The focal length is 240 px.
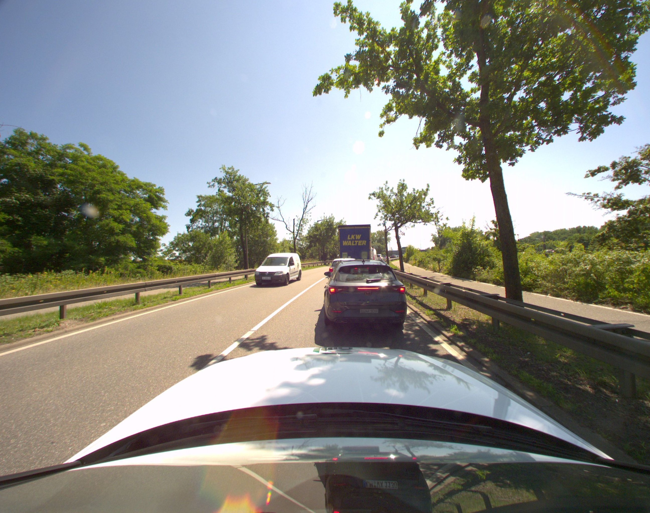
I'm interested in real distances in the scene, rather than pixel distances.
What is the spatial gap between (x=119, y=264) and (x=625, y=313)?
2610 cm

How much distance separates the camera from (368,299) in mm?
4494

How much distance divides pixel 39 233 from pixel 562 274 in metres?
28.7

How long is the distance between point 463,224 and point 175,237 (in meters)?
31.9

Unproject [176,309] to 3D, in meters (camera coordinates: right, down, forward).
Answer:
(-4.50, 1.60, 7.16)

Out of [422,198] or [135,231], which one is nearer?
[422,198]

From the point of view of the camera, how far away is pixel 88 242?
18315 mm

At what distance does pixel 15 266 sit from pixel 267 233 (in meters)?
19.7

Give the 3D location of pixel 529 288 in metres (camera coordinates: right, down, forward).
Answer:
(6.96, 1.14, 8.45)

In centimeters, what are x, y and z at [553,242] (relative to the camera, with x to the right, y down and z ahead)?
(893, -50, 972)

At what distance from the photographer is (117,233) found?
19773 millimetres

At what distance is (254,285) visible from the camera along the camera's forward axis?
13.6 m

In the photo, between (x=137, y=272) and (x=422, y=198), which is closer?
(x=422, y=198)

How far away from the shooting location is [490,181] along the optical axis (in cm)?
503

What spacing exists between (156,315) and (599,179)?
60.7ft

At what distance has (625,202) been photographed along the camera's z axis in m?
10.9

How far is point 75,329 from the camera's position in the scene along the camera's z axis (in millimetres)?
5136

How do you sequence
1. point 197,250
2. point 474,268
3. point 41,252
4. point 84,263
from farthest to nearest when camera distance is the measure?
1. point 197,250
2. point 84,263
3. point 41,252
4. point 474,268

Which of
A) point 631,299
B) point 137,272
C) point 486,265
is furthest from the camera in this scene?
point 137,272

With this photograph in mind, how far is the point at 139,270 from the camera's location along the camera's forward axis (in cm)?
1949

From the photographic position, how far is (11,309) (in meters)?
4.60

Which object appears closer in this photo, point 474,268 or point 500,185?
point 500,185

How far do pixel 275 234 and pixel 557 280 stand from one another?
2964 centimetres
